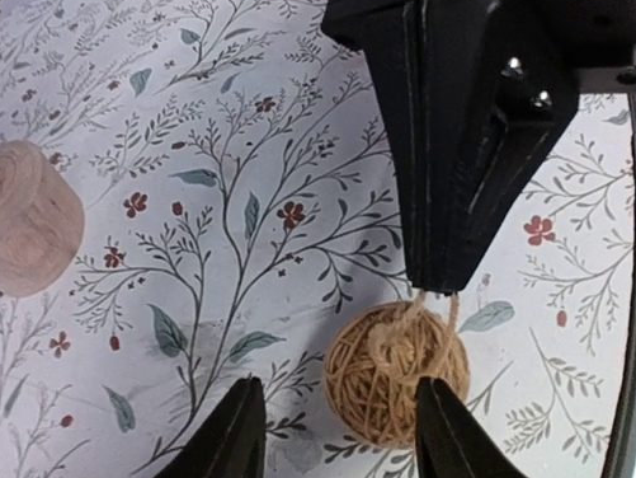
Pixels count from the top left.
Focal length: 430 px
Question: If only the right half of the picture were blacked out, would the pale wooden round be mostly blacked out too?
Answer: no

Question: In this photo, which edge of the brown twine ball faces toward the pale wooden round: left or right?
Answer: left

